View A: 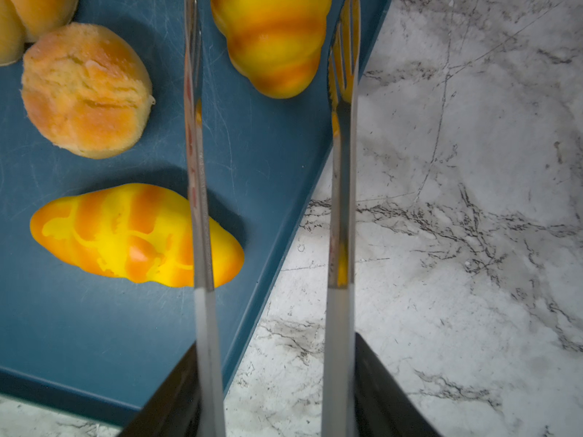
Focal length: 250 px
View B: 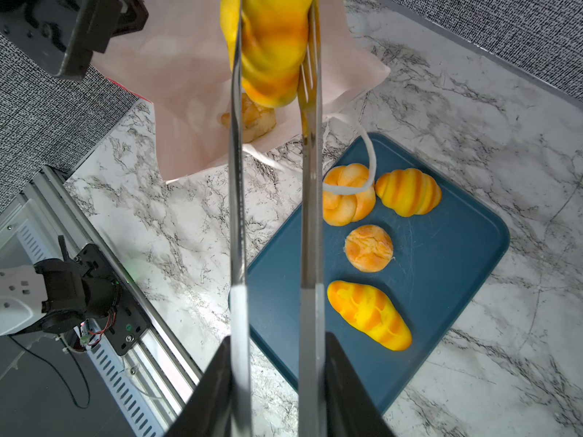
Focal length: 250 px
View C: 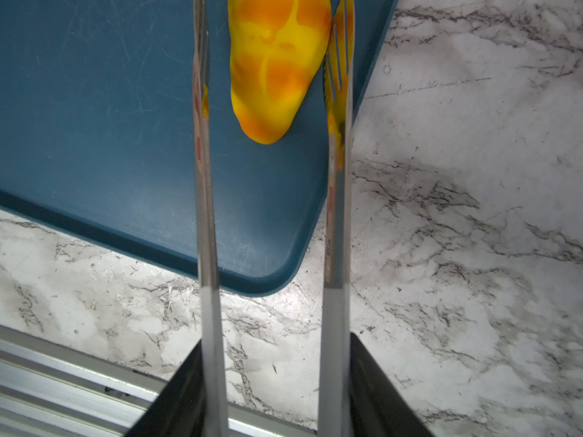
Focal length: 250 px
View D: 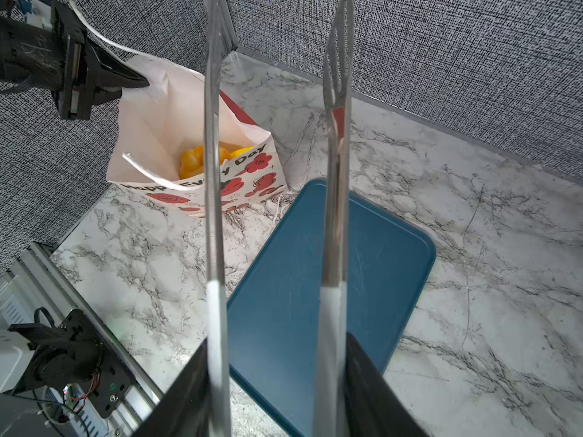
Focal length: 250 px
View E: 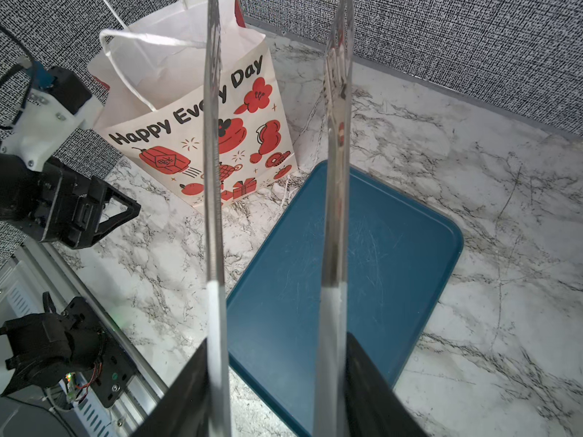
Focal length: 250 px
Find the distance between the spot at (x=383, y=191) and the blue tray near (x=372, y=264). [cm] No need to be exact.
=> Close to 13 cm.
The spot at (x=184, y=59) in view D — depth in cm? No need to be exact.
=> It's 67 cm away.
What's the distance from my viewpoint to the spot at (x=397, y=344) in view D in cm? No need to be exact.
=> I'd estimate 42 cm.
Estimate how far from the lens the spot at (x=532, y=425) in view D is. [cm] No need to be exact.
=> Roughly 37 cm from the viewpoint.
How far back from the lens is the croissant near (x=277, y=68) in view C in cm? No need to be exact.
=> Its depth is about 14 cm.
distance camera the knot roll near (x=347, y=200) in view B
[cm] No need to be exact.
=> I'd say 39 cm.
